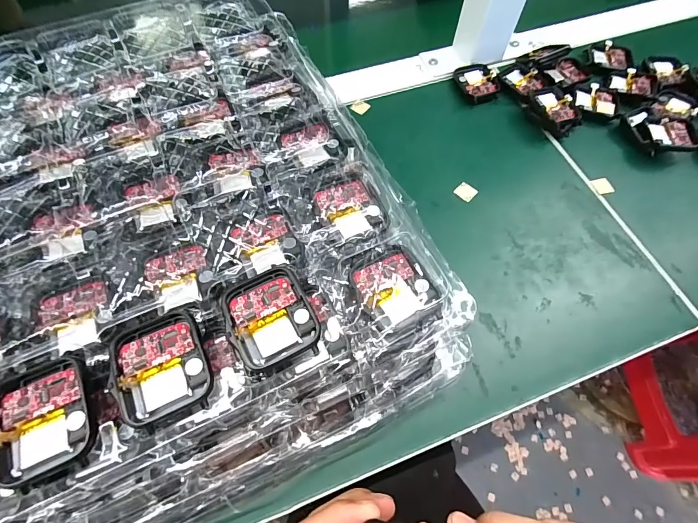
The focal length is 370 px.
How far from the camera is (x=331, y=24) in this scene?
0.756 metres

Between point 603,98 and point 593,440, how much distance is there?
2.860 ft

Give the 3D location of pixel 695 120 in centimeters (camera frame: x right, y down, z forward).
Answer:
(32.5, -13.2, 34.3)

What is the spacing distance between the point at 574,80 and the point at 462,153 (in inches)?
5.86

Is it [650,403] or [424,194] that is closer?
[424,194]

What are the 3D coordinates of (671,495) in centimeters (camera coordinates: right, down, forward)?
(73.9, 53.7, 83.8)

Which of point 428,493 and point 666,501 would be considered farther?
point 666,501

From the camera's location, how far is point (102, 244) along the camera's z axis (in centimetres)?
19.0

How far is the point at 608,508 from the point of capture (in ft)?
2.702

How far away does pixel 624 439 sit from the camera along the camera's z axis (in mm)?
881

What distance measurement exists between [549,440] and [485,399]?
32.34 inches

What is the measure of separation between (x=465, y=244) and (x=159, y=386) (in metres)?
0.231

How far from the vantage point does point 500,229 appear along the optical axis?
0.296 m

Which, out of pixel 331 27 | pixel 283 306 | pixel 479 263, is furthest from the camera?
pixel 331 27

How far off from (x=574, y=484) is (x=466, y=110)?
3.005ft

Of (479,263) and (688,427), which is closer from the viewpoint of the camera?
(479,263)

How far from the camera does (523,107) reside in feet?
1.169

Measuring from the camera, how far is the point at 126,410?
152mm

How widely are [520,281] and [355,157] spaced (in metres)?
0.157

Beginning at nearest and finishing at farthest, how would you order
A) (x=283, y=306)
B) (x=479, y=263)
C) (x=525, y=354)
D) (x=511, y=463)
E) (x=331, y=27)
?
(x=283, y=306), (x=525, y=354), (x=479, y=263), (x=331, y=27), (x=511, y=463)

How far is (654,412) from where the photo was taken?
809 millimetres

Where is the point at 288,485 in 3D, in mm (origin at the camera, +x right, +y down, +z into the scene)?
(-36, 135, 221)

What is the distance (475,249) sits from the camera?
291 mm
